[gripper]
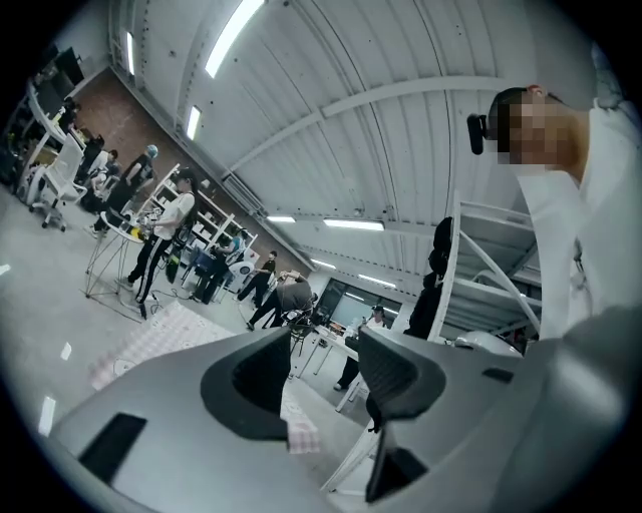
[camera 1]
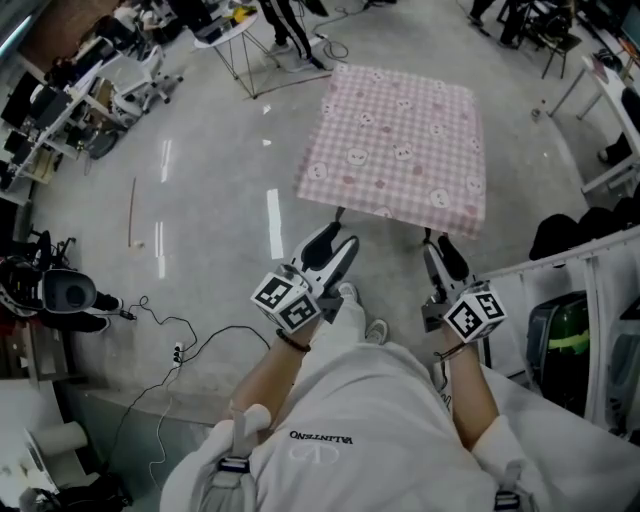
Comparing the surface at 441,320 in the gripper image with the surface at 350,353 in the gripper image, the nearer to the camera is the surface at 441,320 in the gripper image.
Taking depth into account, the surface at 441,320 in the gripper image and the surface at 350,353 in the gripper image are 158 centimeters apart.
